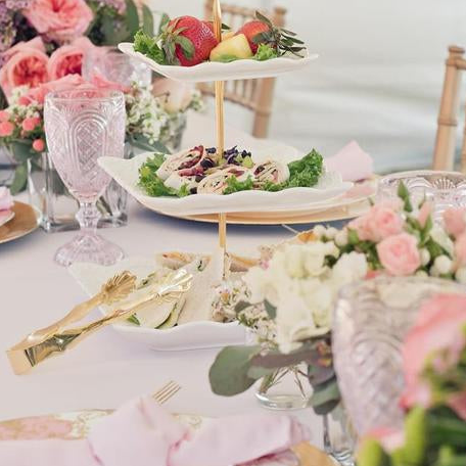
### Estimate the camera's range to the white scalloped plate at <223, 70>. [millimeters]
Approximately 1628 millimeters.

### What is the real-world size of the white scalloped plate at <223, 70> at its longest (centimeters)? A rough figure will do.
Probably 16 centimeters.

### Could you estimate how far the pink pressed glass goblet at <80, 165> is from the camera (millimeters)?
Roughly 1883 millimeters from the viewpoint.

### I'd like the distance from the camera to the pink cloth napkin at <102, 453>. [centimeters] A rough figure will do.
Looks like 130 centimeters.

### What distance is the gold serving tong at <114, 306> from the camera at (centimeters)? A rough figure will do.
Around 163 centimeters.

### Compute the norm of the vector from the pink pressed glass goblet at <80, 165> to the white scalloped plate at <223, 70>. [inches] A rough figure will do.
Somewhere around 12 inches.

